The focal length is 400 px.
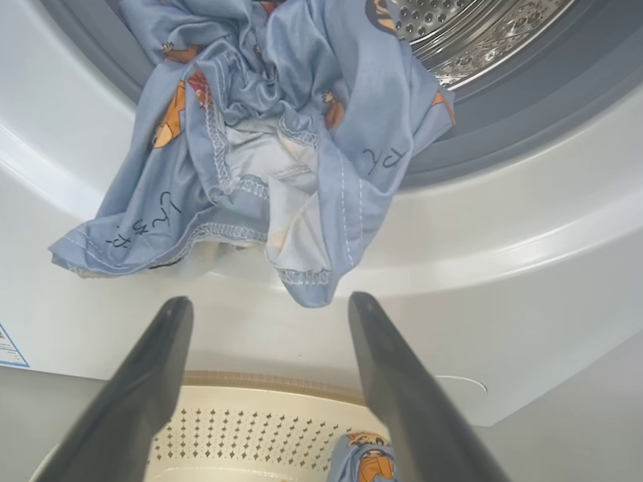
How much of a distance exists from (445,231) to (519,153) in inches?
2.49

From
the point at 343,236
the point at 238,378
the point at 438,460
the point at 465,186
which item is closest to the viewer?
the point at 438,460

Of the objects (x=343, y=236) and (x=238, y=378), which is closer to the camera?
(x=343, y=236)

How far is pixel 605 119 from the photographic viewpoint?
0.213m

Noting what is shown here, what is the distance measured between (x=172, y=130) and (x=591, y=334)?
340 millimetres

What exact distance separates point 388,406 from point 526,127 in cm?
17.9

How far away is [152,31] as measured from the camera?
171mm

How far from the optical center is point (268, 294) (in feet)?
0.922

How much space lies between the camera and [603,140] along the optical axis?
8.67 inches

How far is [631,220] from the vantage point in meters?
0.242

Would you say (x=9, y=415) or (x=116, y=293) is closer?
(x=116, y=293)

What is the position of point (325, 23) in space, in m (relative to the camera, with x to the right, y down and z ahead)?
(0.002, -0.094, 0.171)

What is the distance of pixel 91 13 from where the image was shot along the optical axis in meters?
0.166

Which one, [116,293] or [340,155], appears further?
[116,293]

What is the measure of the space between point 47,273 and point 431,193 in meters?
0.261

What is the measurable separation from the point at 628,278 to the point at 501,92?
159 millimetres

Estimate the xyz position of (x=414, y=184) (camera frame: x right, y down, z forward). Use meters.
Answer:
(0.054, -0.033, 0.238)

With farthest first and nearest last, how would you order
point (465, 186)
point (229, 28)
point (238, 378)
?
point (238, 378)
point (465, 186)
point (229, 28)

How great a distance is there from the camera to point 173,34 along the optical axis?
0.173m

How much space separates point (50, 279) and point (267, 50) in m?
0.222

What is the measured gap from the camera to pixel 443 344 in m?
0.334

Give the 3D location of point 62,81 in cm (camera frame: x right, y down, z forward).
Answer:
(-12.8, -7.9, 18.1)

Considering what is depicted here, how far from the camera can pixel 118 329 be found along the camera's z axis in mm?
310
